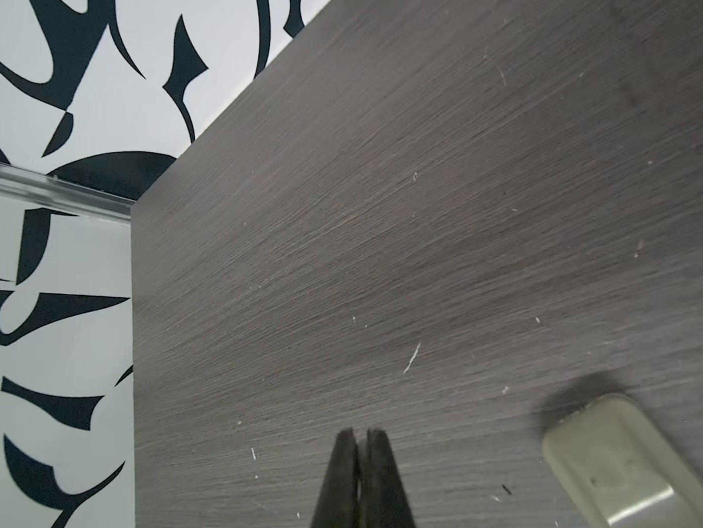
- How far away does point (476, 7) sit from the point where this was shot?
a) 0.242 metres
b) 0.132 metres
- a)
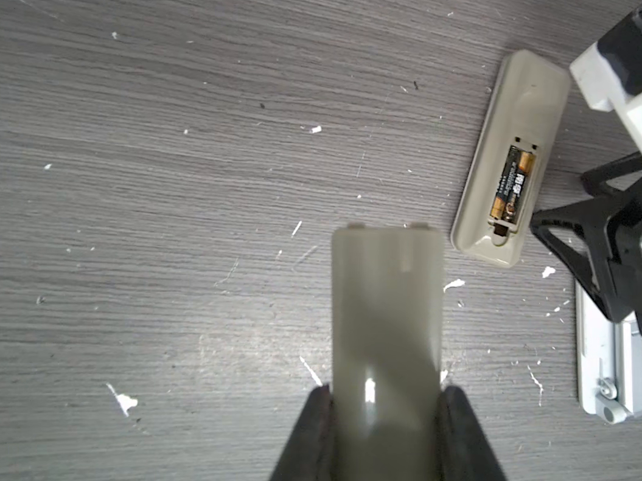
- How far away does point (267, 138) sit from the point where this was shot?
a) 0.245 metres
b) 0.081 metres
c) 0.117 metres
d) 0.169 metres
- a)
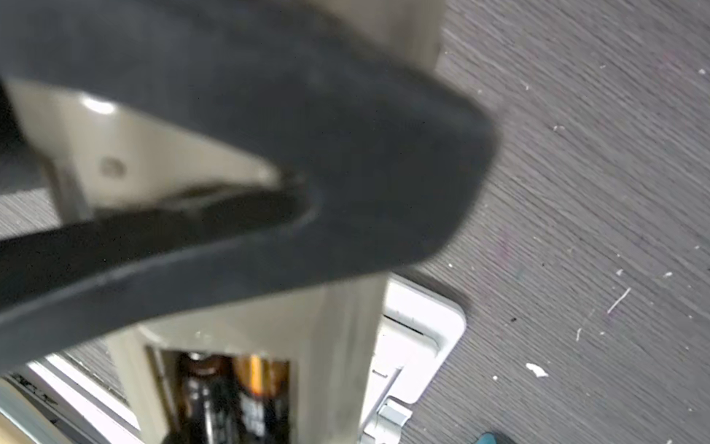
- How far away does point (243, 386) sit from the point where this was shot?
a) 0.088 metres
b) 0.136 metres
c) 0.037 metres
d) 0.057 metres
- a)
